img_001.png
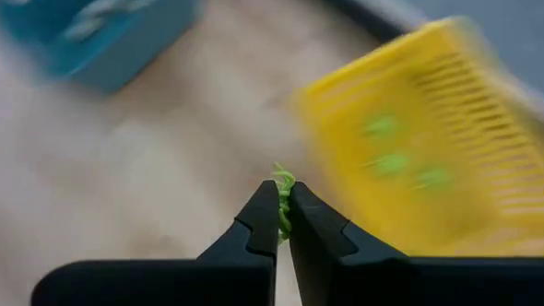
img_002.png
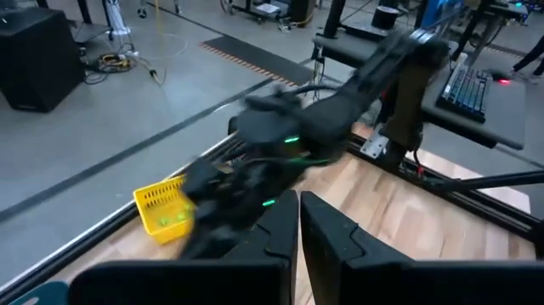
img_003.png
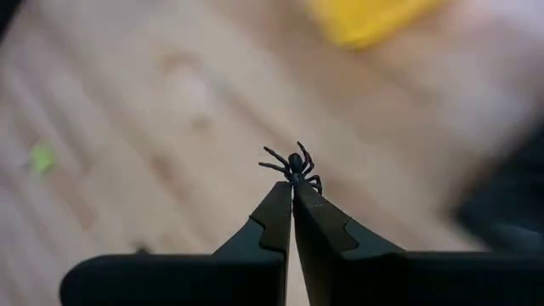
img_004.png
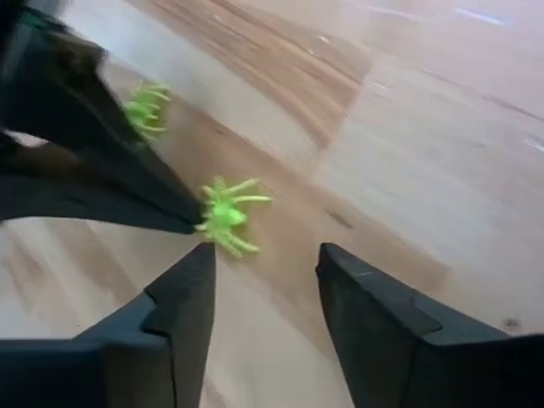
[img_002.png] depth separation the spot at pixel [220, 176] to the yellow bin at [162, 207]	28.9cm
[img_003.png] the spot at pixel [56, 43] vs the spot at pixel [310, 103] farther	The spot at pixel [56, 43]
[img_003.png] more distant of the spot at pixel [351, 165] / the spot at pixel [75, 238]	The spot at pixel [75, 238]
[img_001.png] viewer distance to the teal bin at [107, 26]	27.5cm
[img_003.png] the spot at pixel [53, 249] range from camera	35.7cm
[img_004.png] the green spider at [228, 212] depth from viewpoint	14.1cm
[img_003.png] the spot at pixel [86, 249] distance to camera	33.6cm
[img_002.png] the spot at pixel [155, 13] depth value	412.0cm
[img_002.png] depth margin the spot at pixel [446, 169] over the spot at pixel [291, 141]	49.6cm
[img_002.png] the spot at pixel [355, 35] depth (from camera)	115.3cm
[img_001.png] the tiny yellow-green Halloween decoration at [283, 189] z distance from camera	10.3cm
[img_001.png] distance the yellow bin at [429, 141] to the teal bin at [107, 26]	30.0cm
